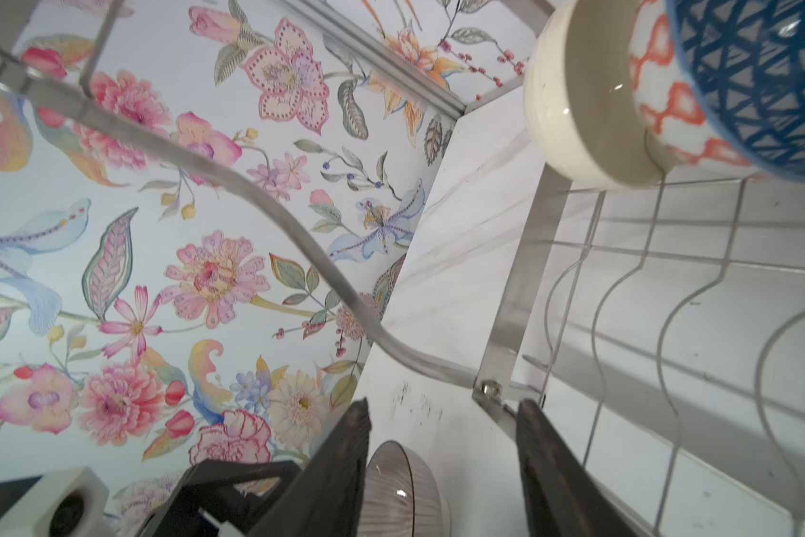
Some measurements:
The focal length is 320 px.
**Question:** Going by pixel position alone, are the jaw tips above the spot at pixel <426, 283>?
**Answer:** no

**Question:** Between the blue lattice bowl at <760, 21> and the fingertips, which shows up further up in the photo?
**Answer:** the blue lattice bowl at <760, 21>

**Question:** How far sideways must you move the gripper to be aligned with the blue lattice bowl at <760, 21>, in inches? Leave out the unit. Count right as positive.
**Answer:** 6.6

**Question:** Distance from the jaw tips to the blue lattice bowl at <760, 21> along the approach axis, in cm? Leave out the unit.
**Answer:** 12.8

